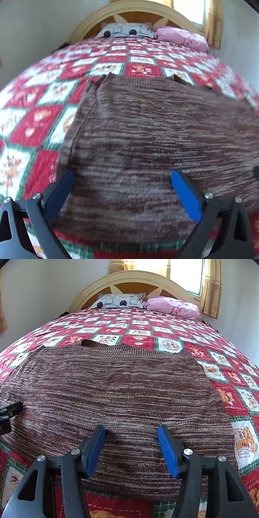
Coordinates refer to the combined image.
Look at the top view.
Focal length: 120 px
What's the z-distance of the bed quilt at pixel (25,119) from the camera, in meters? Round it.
0.17

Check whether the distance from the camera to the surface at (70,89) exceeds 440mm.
nope

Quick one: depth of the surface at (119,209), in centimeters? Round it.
9

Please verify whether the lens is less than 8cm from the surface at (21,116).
nope

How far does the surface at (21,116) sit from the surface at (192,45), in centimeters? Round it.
139

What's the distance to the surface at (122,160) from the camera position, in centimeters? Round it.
12

